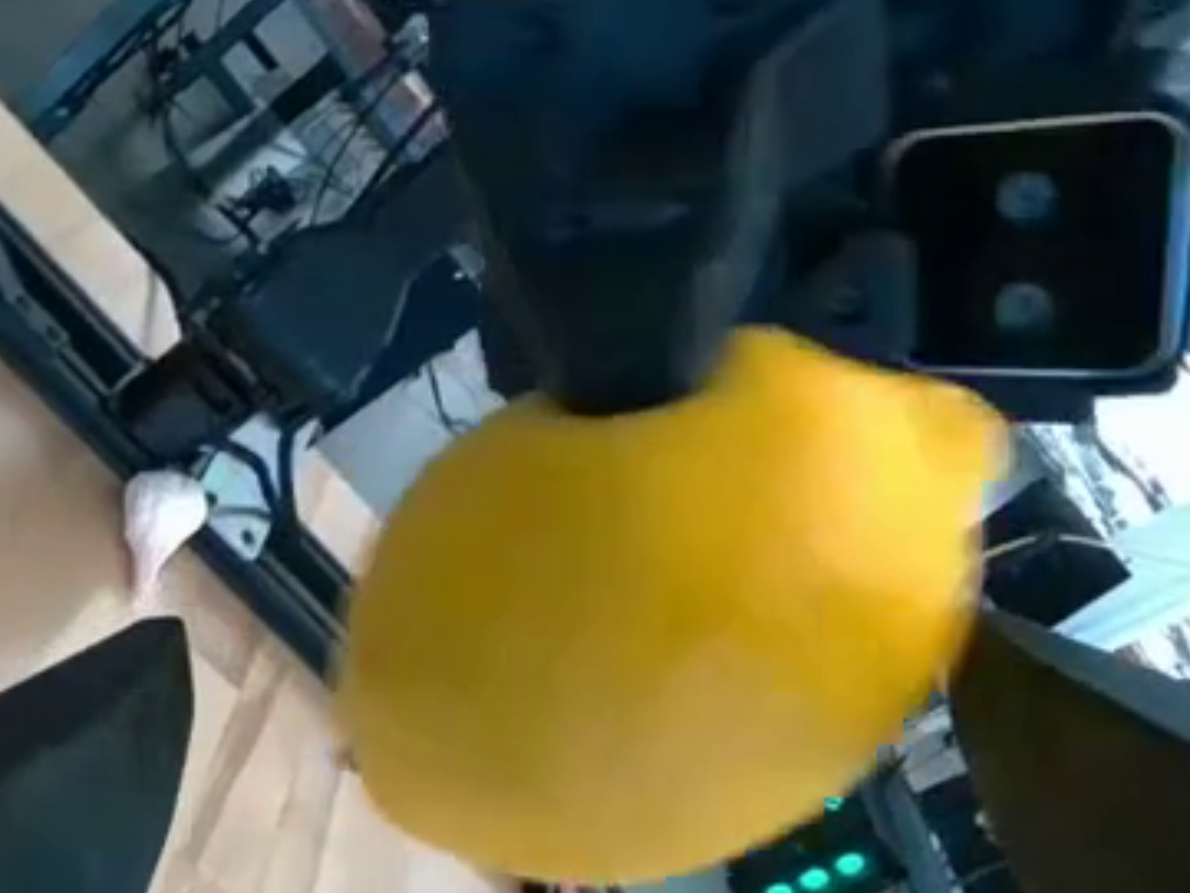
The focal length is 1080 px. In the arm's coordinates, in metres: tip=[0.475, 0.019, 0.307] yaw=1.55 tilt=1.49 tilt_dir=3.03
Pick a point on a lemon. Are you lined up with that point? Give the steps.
Lemon: at (664, 598)
Where the gripper would land, going straight down: (554, 672)
Gap right in the image ≈ -0.006 m (measured in the arm's xy plane; from this camera angle, the point appears right of the landing spot)
Gap up in the image ≈ -0.008 m (measured in the arm's xy plane; from this camera angle, the point appears above the landing spot)
Image right, in the arm's axes = (cos(yaw), sin(yaw)) = (cos(1.55), sin(1.55)) = (0.021, 1.000)
Image up, in the arm's axes = (-sin(yaw), cos(yaw)) = (-1.000, 0.021)
Move = gap right × image right + gap up × image up = -0.006 × (0.021, 1.000) + (-0.008) × (-1.000, 0.021) = (0.008, -0.006) m
Target = tip + move = (0.475, 0.019) + (0.008, -0.006) = (0.483, 0.013) m
Length of the move = √(0.008² + (-0.006)²) = 0.010 m
Lined up (within 0.02 m)? 0.010 < 0.02, so yes
